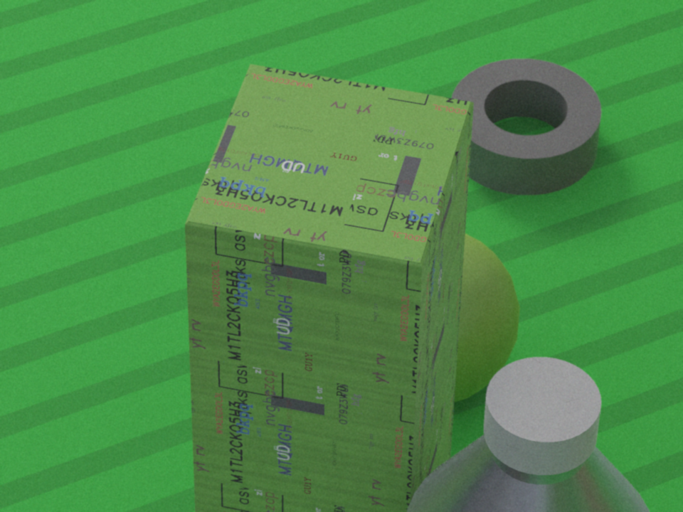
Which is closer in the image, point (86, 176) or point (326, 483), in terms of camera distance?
point (326, 483)

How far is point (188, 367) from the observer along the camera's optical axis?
0.96 metres

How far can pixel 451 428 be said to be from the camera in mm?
858

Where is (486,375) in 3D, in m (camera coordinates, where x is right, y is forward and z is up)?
(0.049, 0.927, -0.041)

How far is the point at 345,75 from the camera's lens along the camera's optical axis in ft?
3.53

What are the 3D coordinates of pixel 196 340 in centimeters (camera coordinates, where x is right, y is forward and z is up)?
(-4.1, 75.8, -2.4)

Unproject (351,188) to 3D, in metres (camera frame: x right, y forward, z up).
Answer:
(0.003, 0.736, 0.018)

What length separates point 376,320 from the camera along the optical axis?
0.73m

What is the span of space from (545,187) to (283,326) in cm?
30.0

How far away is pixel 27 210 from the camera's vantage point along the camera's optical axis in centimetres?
101.8

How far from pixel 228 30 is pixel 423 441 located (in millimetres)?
345

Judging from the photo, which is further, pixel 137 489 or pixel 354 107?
pixel 137 489

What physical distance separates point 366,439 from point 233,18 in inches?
14.40

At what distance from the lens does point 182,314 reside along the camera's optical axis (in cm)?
98.1

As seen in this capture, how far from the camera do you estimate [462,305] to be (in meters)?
0.91

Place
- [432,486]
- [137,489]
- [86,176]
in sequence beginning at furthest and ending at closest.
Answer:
1. [86,176]
2. [137,489]
3. [432,486]

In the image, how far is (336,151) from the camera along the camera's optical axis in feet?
2.45

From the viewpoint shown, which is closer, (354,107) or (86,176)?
(354,107)

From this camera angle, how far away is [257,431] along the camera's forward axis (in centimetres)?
77.8

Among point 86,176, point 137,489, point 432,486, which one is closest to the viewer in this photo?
point 432,486

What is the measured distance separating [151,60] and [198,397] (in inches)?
13.01

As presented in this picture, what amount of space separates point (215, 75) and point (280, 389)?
13.06 inches

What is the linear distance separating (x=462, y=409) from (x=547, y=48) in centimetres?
20.0
